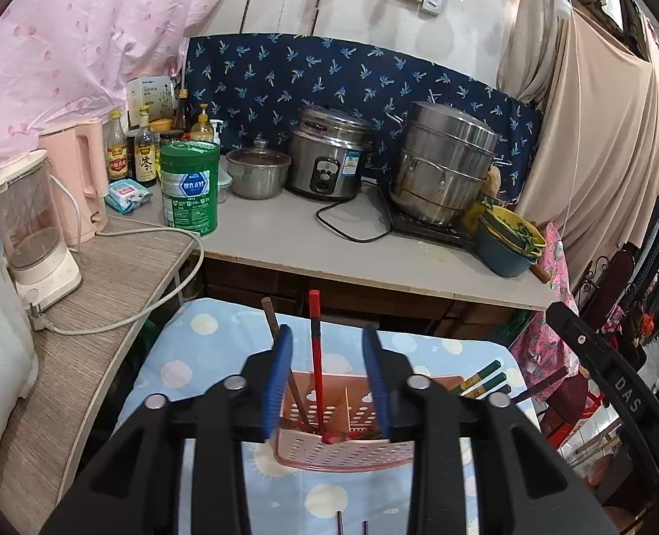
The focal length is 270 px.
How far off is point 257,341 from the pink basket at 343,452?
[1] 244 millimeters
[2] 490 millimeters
1
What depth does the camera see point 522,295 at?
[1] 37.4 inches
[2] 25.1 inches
2
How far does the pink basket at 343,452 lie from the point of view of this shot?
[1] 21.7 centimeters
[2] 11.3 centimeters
1
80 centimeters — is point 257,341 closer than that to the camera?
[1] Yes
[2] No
1
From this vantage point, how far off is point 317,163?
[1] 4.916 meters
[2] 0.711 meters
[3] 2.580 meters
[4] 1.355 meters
2
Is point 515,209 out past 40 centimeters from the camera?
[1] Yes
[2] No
1
